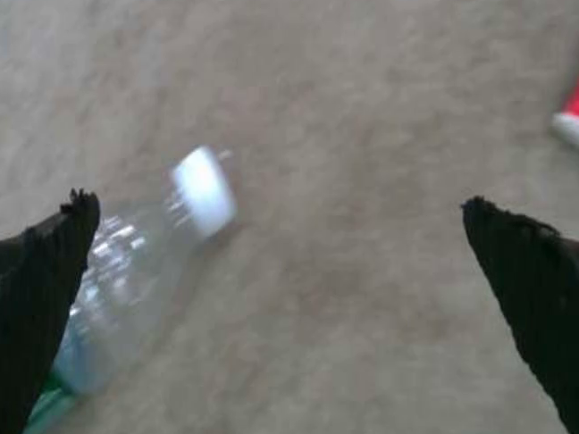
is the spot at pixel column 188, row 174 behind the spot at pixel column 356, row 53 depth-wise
no

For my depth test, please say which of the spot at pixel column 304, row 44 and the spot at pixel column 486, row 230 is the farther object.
spot at pixel column 304, row 44

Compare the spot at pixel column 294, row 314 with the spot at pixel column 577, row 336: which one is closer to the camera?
spot at pixel column 577, row 336

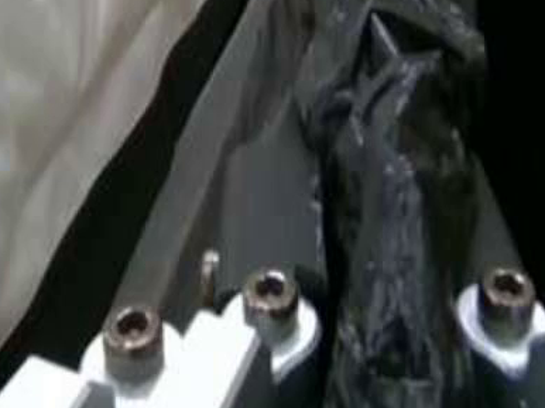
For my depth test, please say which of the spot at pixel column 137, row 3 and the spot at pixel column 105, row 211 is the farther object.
spot at pixel column 105, row 211

